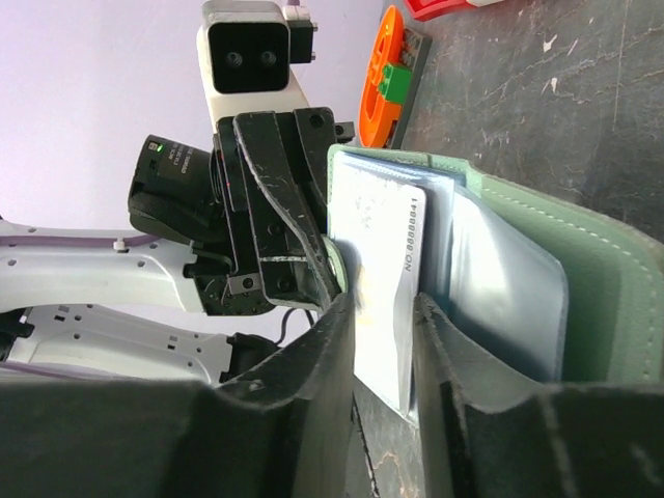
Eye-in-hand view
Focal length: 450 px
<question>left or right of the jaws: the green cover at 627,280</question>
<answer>Right, no doubt.</answer>
